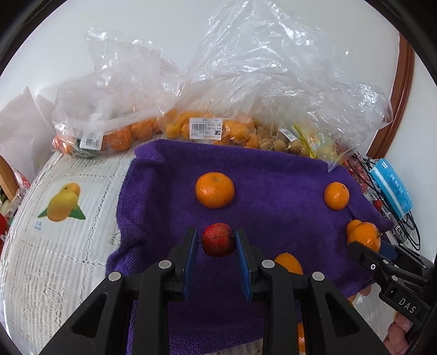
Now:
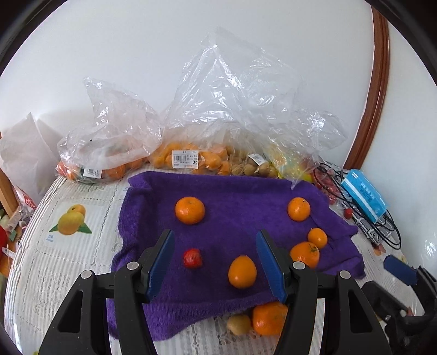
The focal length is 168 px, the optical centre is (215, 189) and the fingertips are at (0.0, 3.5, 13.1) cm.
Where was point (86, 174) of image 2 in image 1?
[84, 146]
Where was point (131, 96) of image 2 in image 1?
[142, 45]
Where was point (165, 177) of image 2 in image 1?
[182, 147]
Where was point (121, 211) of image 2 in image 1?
[122, 190]
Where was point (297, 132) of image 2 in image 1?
[344, 105]
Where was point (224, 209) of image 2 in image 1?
[256, 190]
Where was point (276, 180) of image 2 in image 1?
[311, 160]
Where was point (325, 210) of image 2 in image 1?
[361, 199]
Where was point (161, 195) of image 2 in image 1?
[176, 169]
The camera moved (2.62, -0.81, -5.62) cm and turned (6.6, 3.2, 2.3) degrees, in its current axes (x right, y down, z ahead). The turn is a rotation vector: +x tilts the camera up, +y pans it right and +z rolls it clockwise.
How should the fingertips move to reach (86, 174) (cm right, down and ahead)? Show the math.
Match in image 1: (84, 146)
Lens distortion: large, but it has little effect on this depth
Without the rotation = (84, 146) rotated by (-6.6, -3.2, -2.3) degrees = (70, 170)
Parallax in x = 70 - 86 = -16 px
Pixels from centre = 70 - 215 = -145 px
Depth = (focal length * move right - pixels from centre * move ahead) / parallax = (168 * 2.62 - (-145) * (-5.62)) / (-16) = (440.16 - 814.9) / (-16) = -374.74 / (-16) = 23.4 cm
Right of the camera ~ -22.8 cm
Down from the camera ~ -2.6 cm
From the fingertips = (right, down, depth) - fingertips = (-22.8, -2.6, 23.4) - (0.0, 3.5, 13.1) = (-22.8, -6.1, 10.3) cm
Between the fingers? no
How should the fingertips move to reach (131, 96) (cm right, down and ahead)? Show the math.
Match in image 1: (142, 45)
Lens distortion: too large to triangulate
Depth ~ 18.5 cm
Right of the camera ~ -11.6 cm
Down from the camera ~ -12.8 cm
From the fingertips = (right, down, depth) - fingertips = (-11.6, -12.8, 18.5) - (0.0, 3.5, 13.1) = (-11.6, -16.3, 5.4) cm
Between the fingers? no
